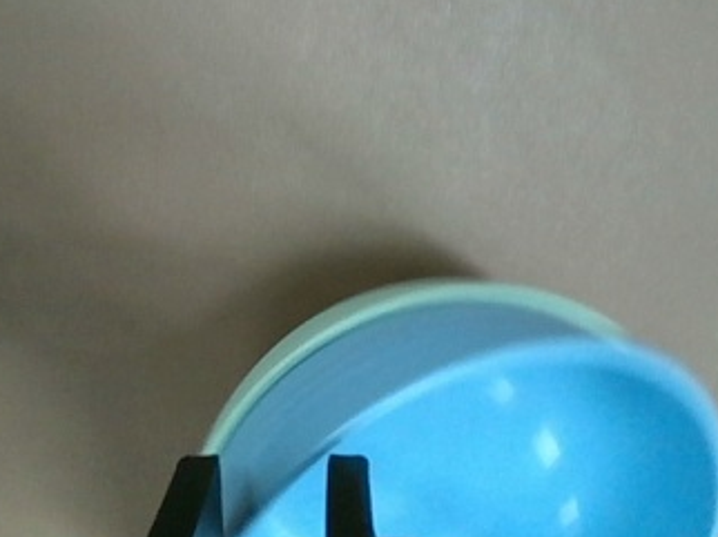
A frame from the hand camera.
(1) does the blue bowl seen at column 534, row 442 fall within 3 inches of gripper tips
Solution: No
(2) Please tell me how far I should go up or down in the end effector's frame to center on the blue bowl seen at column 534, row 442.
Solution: 0.8 inches down
